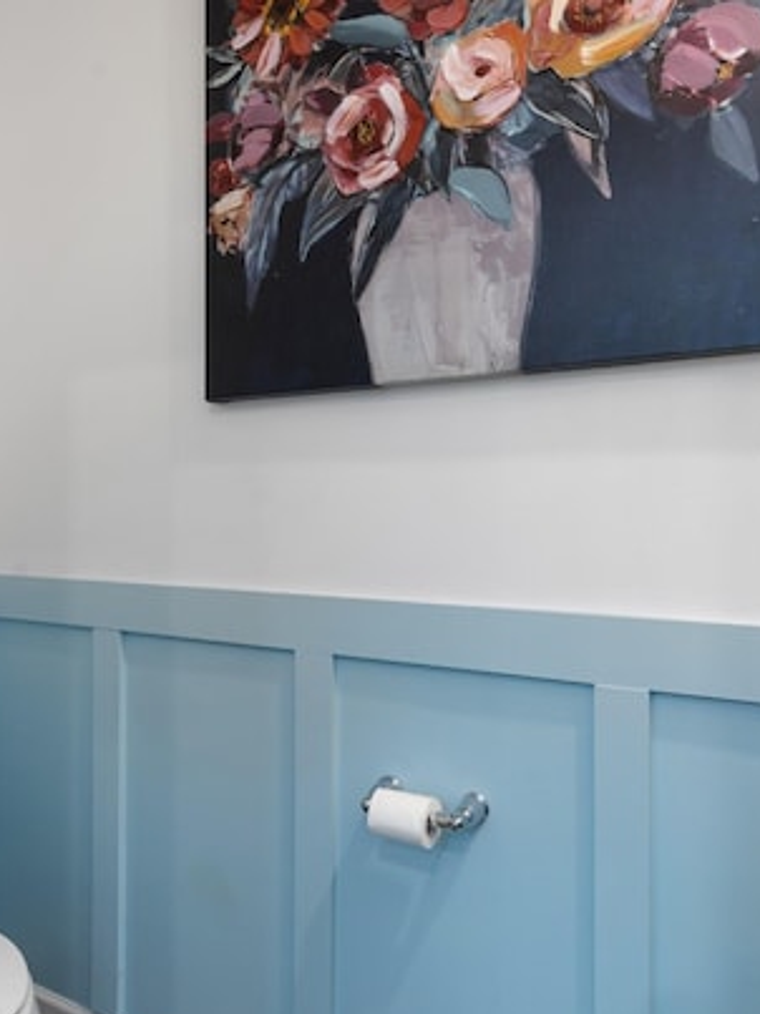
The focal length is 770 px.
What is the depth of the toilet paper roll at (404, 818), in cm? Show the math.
Edge pixels: (365, 809), (440, 831)
Actual span ≈ 11.1 cm
Span in the image = √((440 − 365)² + (831 − 809)²) = 78 px
Distance from the camera = focal length × actual span / span in the image = 770 × 11.1 / 78 = 109.6 cm
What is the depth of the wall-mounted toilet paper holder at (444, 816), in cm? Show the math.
Edge pixels: (364, 795), (488, 817)
Actual span ≈ 18.0 cm
Span in the image = √((488 − 364)² + (817 − 795)²) = 126 px
Distance from the camera = focal length × actual span / span in the image = 770 × 18.0 / 126 = 110.0 cm
